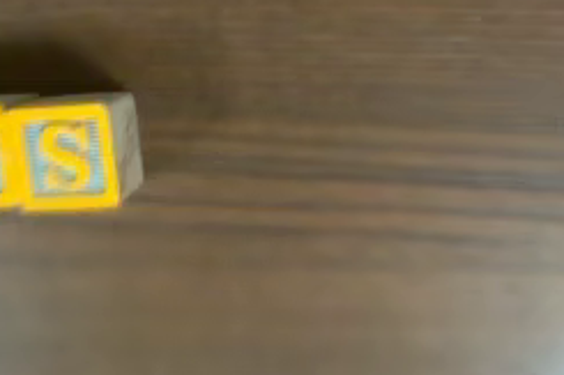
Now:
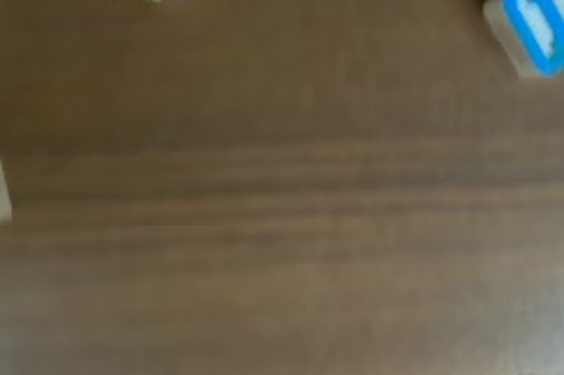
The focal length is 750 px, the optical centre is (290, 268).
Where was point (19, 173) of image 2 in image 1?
[156, 135]
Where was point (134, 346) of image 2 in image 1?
[270, 347]
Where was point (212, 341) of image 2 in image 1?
[363, 351]
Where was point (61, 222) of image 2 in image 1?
[201, 196]
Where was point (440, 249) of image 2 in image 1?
out of view
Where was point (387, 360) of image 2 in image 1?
out of view
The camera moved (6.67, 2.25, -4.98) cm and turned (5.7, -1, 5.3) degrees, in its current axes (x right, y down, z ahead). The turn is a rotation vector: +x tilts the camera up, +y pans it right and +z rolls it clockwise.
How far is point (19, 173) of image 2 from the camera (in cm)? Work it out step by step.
Match in image 1: (156, 135)
Lens distortion: small
With the camera's turn undone = (156, 135) rotated by (-5.7, 1, -5.3) degrees = (163, 223)
Disparity in x = 163 − 19 = 144 px
Pixels from centre = 163 − 290 = -127 px
Depth = (focal length × move right − pixels from centre × move ahead) ÷ disparity = (750 × 6.67 − (-127) × (-4.98)) ÷ 144 = (5002.5 − 632.46) ÷ 144 = 4370.04 ÷ 144 = 30.3 cm
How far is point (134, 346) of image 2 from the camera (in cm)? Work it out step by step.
Match in image 1: (270, 347)
Lens distortion: small
With the camera's turn undone = (270, 347) rotated by (-5.7, 1, -5.3) degrees = (294, 424)
Disparity in x = 294 − 134 = 160 px
Pixels from centre = 294 − 290 = 4 px
Depth = (focal length × move right − pixels from centre × move ahead) ÷ disparity = (750 × 6.67 − 4 × (-4.98)) ÷ 160 = (5002.5 − (-19.92)) ÷ 160 = 5022.42 ÷ 160 = 31.4 cm
